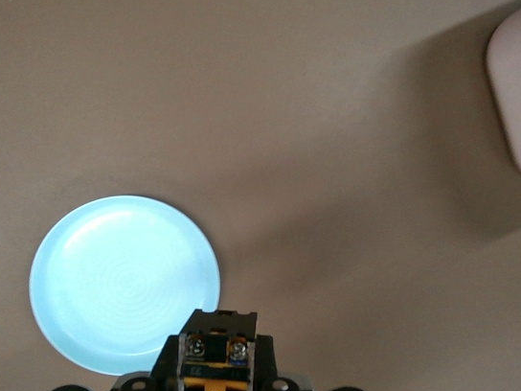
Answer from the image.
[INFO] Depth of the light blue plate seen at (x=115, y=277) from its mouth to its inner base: 10 millimeters
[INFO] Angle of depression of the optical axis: 78°
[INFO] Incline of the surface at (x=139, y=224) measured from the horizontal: 5°
